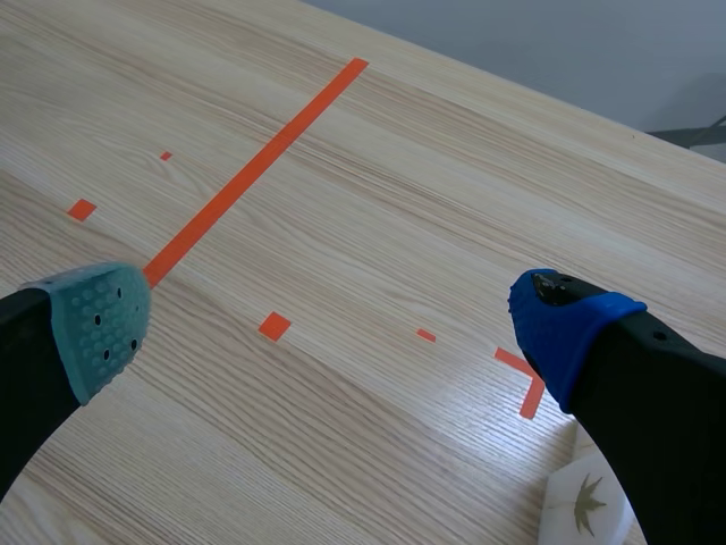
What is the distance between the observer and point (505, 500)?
29.7cm

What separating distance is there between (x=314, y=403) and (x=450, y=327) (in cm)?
12.2

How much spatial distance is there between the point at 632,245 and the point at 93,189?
0.50 meters

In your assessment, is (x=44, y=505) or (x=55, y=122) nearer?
(x=44, y=505)

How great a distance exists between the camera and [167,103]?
0.47m

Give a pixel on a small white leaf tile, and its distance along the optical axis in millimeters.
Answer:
(581, 509), 249 millimeters

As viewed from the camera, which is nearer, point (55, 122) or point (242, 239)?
point (242, 239)

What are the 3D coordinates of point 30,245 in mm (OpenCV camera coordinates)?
(-290, -21, 374)

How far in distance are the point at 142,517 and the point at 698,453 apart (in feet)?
1.04

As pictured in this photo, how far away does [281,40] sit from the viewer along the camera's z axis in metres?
0.53

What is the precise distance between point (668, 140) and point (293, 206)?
4.942 feet

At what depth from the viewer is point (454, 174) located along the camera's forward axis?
437 millimetres

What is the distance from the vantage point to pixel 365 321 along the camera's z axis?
35.5cm

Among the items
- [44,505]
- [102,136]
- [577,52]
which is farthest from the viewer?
[577,52]

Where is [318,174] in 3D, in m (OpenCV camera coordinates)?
(-0.050, -0.093, 0.428)

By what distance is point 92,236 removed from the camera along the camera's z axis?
38.2 cm

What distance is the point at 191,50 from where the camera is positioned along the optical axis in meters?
0.51

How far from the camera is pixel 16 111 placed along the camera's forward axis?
0.45 meters
